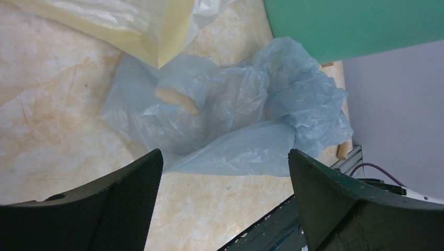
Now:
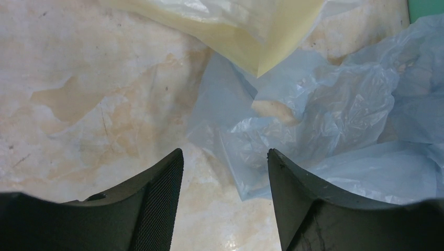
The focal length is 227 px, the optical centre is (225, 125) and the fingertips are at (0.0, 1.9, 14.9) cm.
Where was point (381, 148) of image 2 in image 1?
[261, 124]
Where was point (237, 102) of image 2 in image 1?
[145, 91]
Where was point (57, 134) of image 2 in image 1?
out of view
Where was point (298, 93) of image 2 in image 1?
[197, 86]
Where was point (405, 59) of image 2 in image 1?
[276, 68]
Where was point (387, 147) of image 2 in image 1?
[264, 123]
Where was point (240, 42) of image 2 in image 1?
[145, 46]
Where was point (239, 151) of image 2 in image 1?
[153, 135]
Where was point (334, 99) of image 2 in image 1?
[225, 92]
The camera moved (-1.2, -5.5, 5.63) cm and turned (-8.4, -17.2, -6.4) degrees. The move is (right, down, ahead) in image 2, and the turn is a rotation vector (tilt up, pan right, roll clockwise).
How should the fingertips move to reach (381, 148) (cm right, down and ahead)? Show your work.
In image 1: (261, 124)
Lens distortion: small
Corrected for the turn = (261, 124) rotated by (8.4, 17.2, 6.4) degrees = (339, 97)
Parallax in y = 97 - 148 = -51 px
Pixels from centre = 97 - 125 = -28 px
Depth = (focal length · move down - pixels from centre · move ahead) / parallax = (227 · (-5.5) - (-28) · 5.63) / (-51) = (-1248.5 - (-157.64)) / (-51) = -1090.86 / (-51) = 21.4 cm
Right of the camera ≈ 14.9 cm
Down from the camera ≈ 2.2 cm
Offset = (right, down, depth) - fingertips = (14.9, 2.2, 21.4) - (0.0, 1.9, 14.9) = (14.9, 0.3, 6.5) cm
Is that point where the fingertips would close? no
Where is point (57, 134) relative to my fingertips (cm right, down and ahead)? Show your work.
In image 1: out of view, so can't triangulate
Depth by eye ≈ 15.8 cm
Right of the camera ≈ -11.9 cm
Down from the camera ≈ 0.6 cm
Offset = (right, down, depth) - fingertips = (-11.9, 0.6, 15.8) - (0.0, 1.9, 14.9) = (-11.9, -1.3, 0.9) cm
Is that point where the fingertips would close? no
